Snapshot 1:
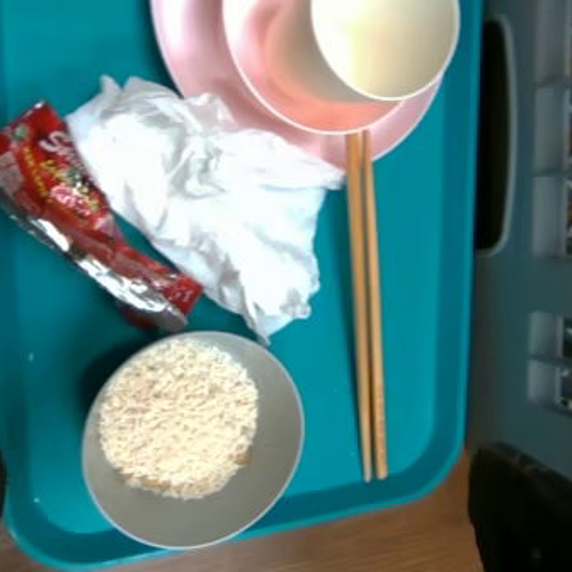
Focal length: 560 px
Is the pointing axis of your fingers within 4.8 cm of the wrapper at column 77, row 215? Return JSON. {"answer": false}
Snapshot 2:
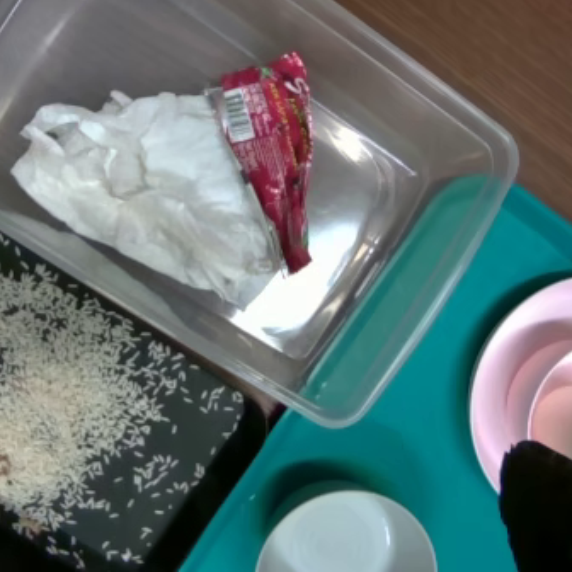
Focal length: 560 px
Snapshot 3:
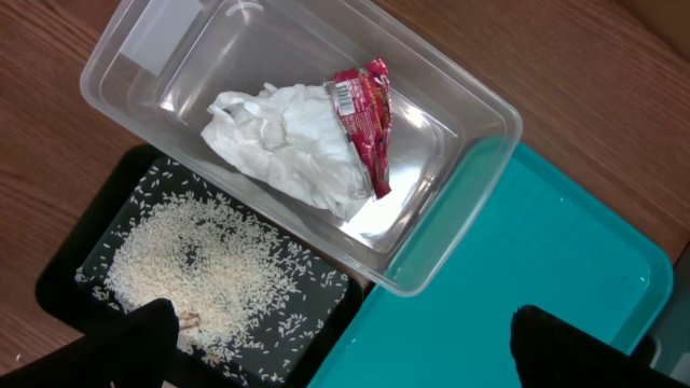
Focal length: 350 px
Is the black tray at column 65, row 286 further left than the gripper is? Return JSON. {"answer": true}
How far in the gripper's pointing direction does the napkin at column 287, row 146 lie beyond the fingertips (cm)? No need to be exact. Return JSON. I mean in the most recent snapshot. {"answer_cm": 26}
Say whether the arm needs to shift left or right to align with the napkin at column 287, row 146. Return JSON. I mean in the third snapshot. {"answer": "left"}
